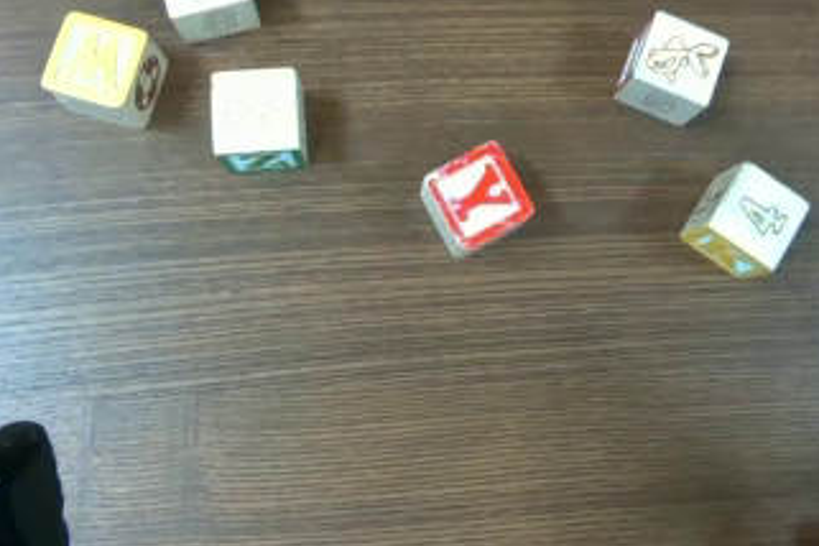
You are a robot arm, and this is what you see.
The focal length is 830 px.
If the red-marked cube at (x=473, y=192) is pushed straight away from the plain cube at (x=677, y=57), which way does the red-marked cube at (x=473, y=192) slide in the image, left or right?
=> left
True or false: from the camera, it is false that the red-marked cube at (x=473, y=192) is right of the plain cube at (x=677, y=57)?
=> true
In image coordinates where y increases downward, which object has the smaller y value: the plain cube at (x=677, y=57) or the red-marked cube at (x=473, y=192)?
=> the plain cube
